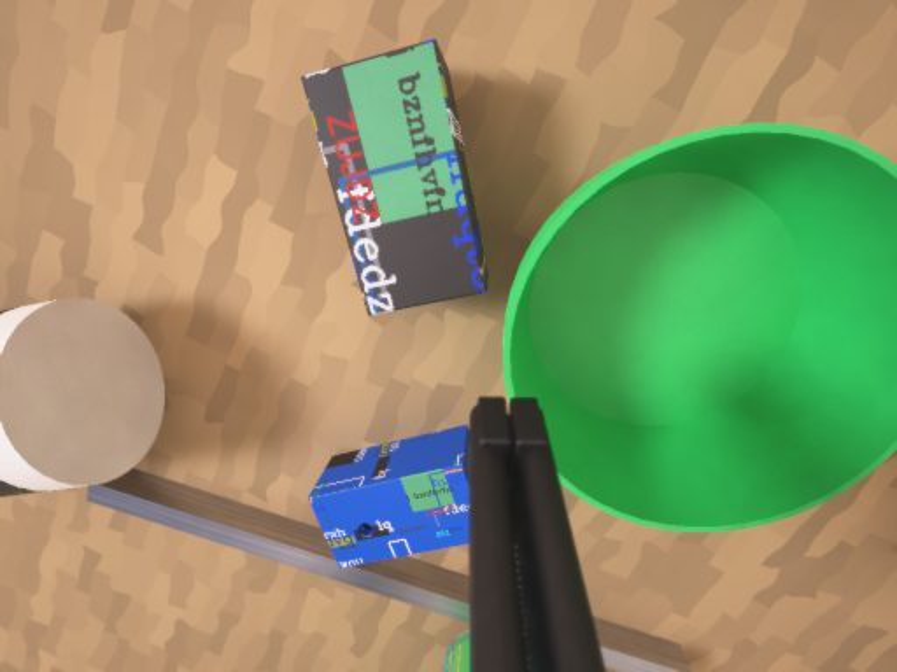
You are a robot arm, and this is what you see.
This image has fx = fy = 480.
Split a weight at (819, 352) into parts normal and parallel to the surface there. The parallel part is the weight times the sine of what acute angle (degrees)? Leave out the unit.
73
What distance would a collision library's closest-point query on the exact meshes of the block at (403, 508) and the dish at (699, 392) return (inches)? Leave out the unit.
1.2
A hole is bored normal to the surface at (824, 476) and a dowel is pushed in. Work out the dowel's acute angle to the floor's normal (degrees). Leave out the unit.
89
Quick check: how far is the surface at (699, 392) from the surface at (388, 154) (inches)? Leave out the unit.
5.6
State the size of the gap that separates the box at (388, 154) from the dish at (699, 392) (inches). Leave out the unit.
0.3
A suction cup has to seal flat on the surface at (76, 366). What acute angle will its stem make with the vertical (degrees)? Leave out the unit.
90
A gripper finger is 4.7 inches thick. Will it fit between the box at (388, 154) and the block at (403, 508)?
Nope.
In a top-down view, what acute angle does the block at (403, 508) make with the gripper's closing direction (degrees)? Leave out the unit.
18
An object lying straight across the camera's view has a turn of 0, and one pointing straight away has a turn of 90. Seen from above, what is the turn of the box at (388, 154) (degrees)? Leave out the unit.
77
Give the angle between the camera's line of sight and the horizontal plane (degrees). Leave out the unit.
71
